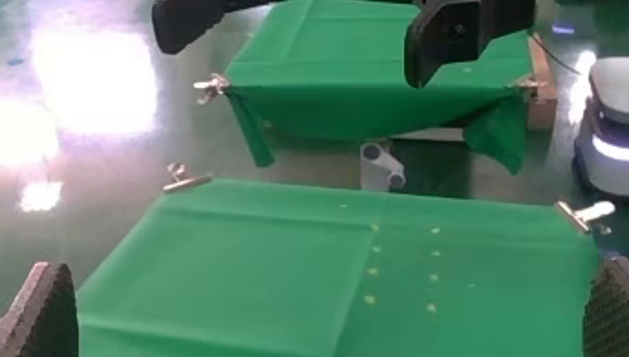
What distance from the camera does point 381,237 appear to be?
1025 millimetres

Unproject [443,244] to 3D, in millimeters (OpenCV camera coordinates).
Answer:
(160, 84, 1003)

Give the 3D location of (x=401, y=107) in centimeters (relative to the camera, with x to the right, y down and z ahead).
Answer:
(14.6, -11.9, 138.5)

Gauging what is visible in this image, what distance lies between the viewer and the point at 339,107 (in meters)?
1.397

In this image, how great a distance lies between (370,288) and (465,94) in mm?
557

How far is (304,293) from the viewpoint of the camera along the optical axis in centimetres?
92.1

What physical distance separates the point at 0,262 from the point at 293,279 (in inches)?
37.60

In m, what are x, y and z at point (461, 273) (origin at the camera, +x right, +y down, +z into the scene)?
(0.173, 0.114, 0.947)

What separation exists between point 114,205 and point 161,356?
109.4 cm

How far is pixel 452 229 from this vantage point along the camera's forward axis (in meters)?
1.038

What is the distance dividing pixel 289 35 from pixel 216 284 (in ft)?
2.520

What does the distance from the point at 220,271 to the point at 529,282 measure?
0.364 m

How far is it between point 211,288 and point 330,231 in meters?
0.192

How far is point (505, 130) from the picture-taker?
1412 millimetres

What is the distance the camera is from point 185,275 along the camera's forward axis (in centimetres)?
94.4

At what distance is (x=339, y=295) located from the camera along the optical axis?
91.6cm

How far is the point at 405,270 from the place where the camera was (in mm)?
955

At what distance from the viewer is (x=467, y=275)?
3.089 feet
